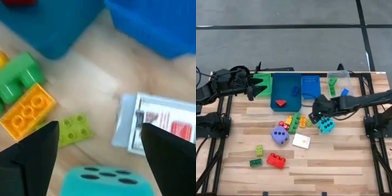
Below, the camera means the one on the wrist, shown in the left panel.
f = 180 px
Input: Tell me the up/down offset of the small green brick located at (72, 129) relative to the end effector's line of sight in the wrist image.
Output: down by 53 mm
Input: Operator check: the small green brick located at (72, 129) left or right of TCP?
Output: left
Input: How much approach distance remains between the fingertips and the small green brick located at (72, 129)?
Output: 89 mm
